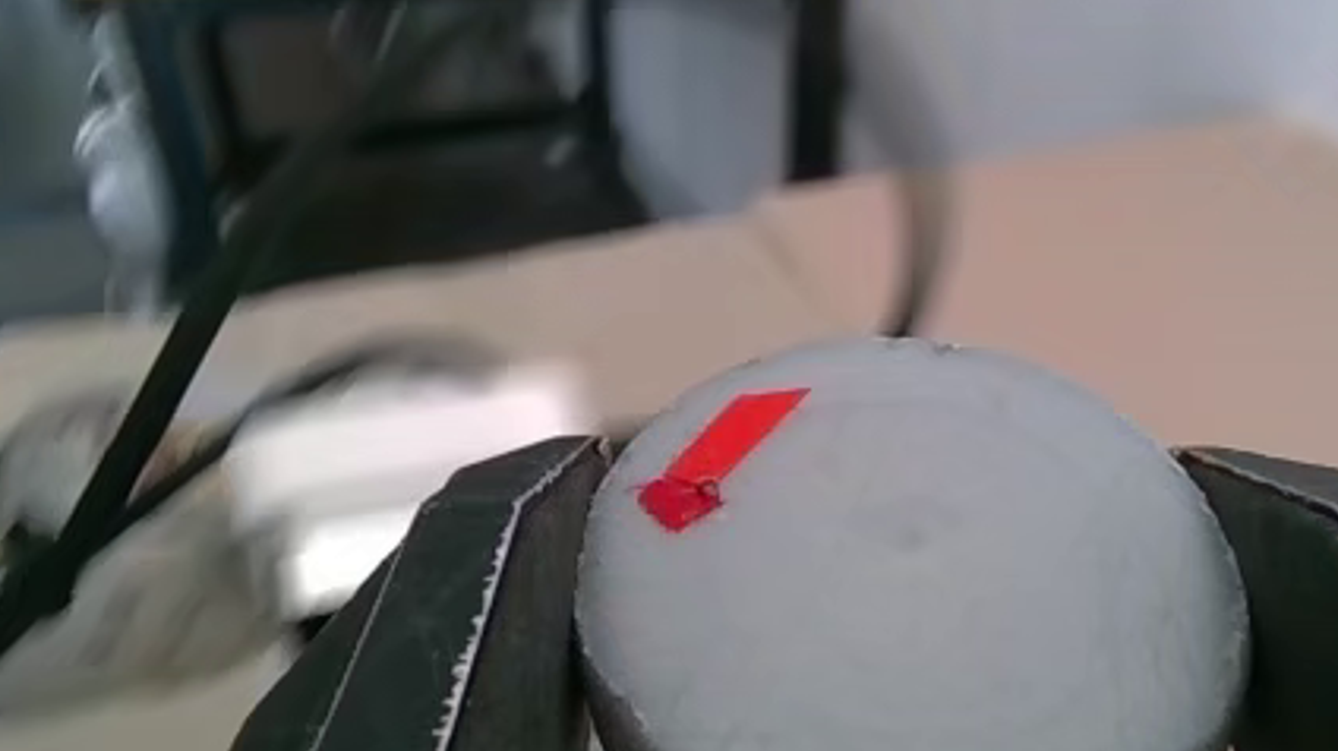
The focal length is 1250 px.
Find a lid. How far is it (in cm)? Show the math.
Location: (904, 629)
Edges: (582, 642), (1248, 642)
Apparent size = 1248 - 582 = 666 px
True size ≈ 4.5 cm
Distance = focal length × true size / apparent size = 1250 × 4.5 / 666 = 8.4 cm
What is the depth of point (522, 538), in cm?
7.7
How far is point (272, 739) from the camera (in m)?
0.064
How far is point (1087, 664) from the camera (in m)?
0.082
